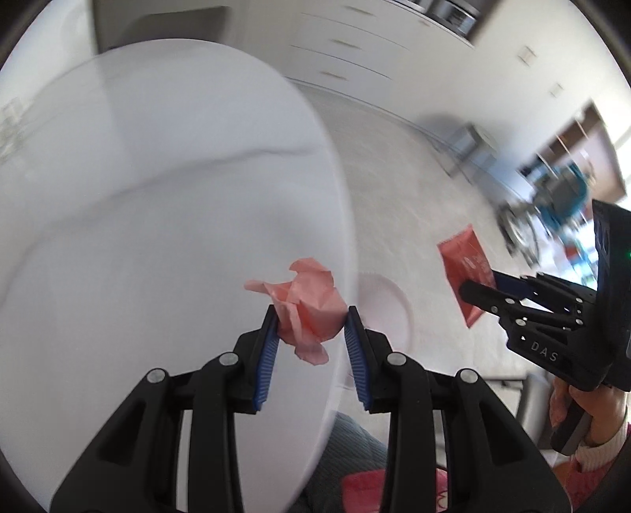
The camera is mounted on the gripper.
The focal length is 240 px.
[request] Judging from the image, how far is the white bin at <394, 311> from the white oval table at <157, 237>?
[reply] approx. 50.4 cm
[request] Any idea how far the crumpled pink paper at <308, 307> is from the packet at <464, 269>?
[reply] approx. 13.9 cm
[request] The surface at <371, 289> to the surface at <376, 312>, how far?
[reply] approx. 8.5 cm
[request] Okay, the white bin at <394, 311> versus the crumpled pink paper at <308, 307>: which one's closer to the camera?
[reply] the crumpled pink paper
